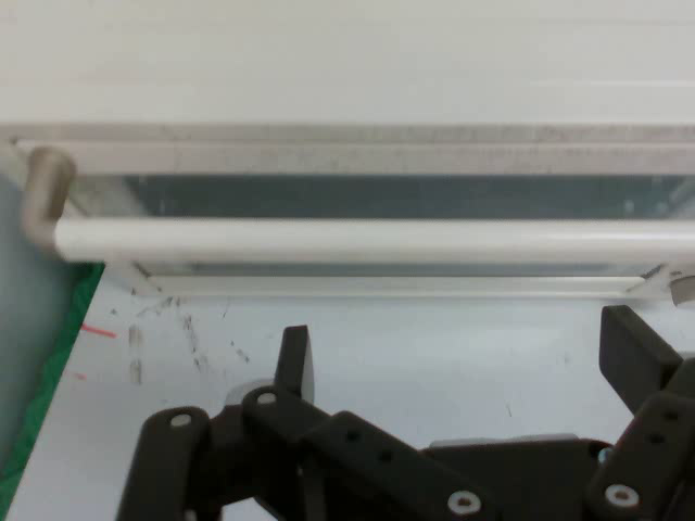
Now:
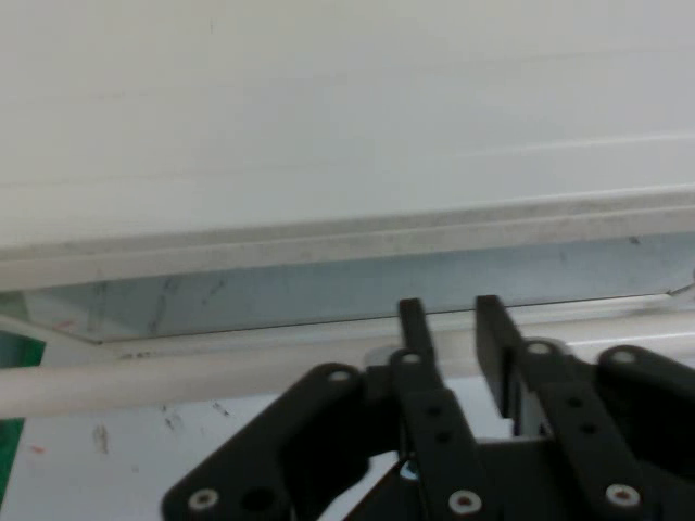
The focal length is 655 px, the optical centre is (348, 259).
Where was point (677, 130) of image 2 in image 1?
[623, 84]
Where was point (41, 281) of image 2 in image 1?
[131, 168]
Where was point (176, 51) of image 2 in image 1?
out of view
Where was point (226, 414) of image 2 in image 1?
[247, 361]
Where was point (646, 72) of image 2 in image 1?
[604, 42]
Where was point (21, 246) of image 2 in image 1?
[124, 130]
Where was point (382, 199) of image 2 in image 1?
[395, 115]
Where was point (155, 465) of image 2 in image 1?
[181, 398]
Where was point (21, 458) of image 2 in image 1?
[64, 382]
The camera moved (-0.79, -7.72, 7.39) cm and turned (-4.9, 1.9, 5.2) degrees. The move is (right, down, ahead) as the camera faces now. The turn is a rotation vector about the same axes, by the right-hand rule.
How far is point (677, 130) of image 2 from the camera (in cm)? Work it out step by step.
In image 1: (623, 84)
Lens distortion: small
Corrected for the turn = (623, 84) rotated by (4.9, -1.9, -5.2) degrees = (586, 1)
Disparity in y = 1 - 130 = -129 px
Pixels from centre = 1 - 259 = -258 px
Depth = (focal length × move down - pixels from centre × move ahead) / disparity = (655 × (-7.72) - (-258) × 7.39) / (-129) = (-5056.6 - (-1906.62)) / (-129) = -3149.98 / (-129) = 24.4 cm
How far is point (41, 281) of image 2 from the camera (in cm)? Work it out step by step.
In image 1: (131, 168)
Lens distortion: small
Corrected for the turn = (131, 168) rotated by (4.9, -1.9, -5.2) degrees = (93, 130)
Disparity in y = 130 - 281 = -151 px
Pixels from centre = 130 - 259 = -129 px
Depth = (focal length × move down - pixels from centre × move ahead) / disparity = (655 × (-7.72) - (-129) × 7.39) / (-151) = (-5056.6 - (-953.31)) / (-151) = -4103.29 / (-151) = 27.2 cm
